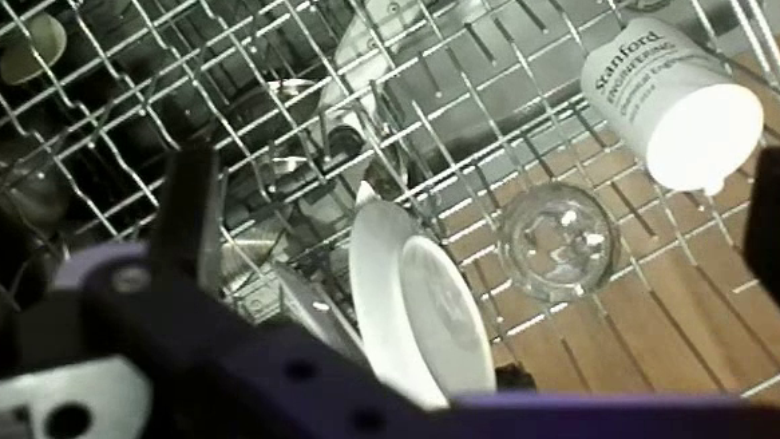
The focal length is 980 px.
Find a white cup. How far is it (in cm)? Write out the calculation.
Position in the image: (664, 103)
Edge pixels: (605, 44), (739, 168)
Span in pixels = √((739 − 605)² + (168 − 44)²) = 183 px
Real span ≈ 11.9 cm
Distance from the camera = focal length × real span ÷ span in pixels = 980 × 11.9 ÷ 183 = 63.7 cm
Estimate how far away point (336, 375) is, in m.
0.092
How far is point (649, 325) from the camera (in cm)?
144.9
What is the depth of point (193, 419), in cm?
9.5
